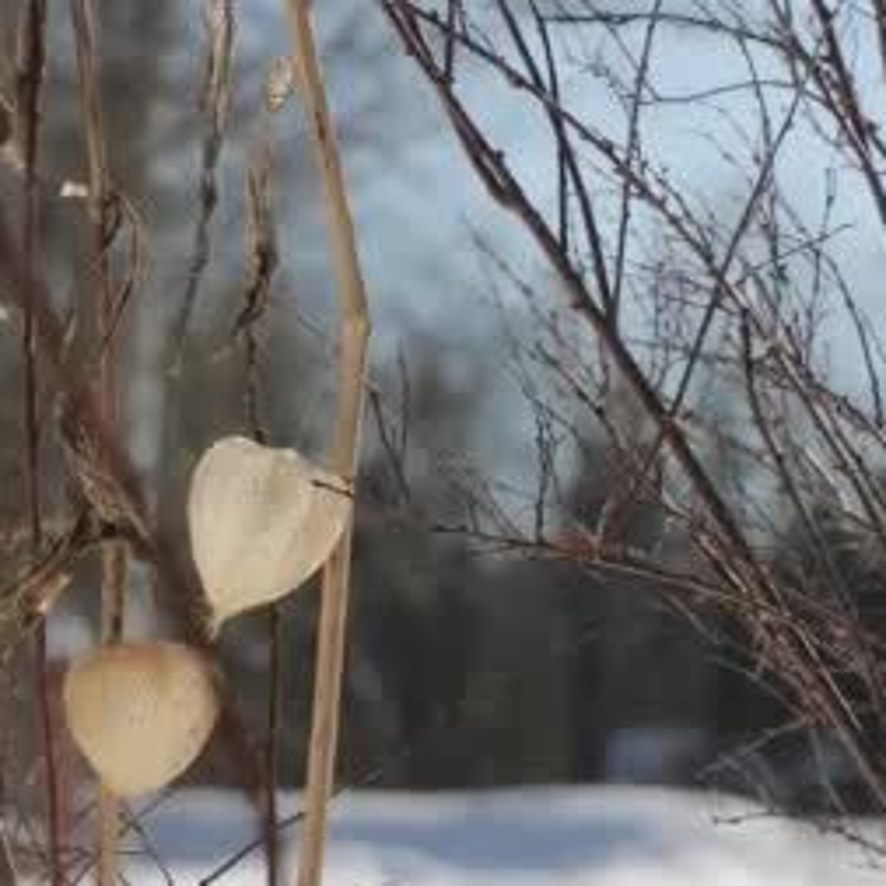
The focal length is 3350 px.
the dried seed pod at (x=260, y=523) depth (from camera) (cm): 85.5
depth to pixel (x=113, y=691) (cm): 83.1
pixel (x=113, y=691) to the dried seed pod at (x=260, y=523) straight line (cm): 6.1
